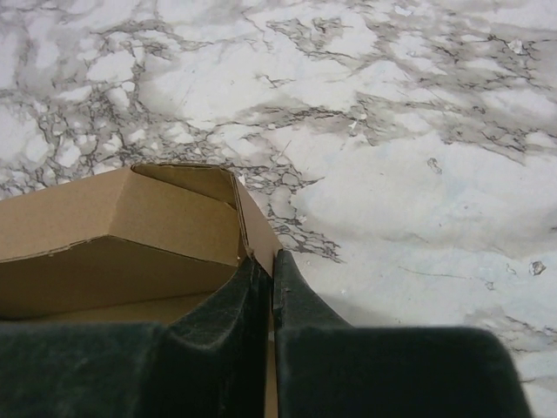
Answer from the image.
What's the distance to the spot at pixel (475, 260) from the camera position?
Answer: approx. 0.202 meters
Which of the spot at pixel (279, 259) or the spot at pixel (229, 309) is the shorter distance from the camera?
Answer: the spot at pixel (229, 309)
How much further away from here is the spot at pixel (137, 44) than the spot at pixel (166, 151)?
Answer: approx. 0.066 meters
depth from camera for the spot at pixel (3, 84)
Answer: approx. 0.411 meters
